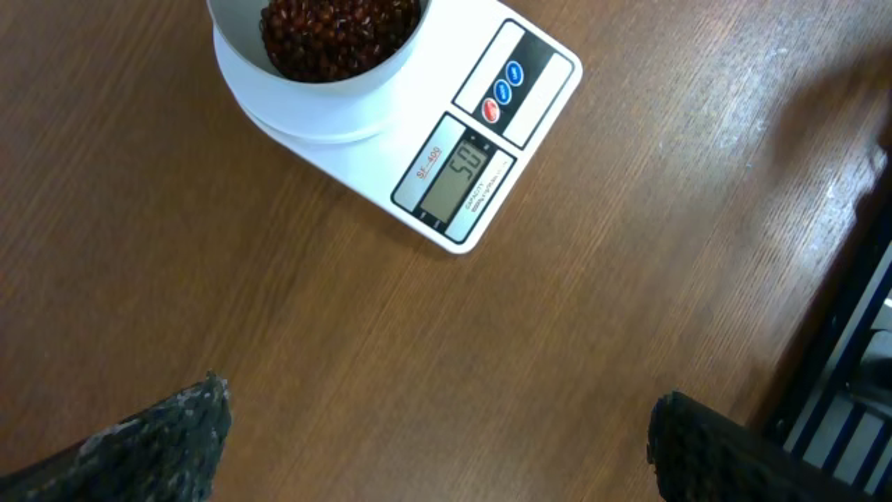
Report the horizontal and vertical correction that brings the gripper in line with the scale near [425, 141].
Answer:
Left 1.3 centimetres, up 0.8 centimetres
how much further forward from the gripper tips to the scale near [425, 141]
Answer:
21.9 centimetres
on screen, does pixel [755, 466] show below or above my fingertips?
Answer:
Below
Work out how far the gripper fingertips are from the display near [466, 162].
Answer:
21.7 centimetres
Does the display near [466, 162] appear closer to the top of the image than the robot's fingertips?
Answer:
Yes
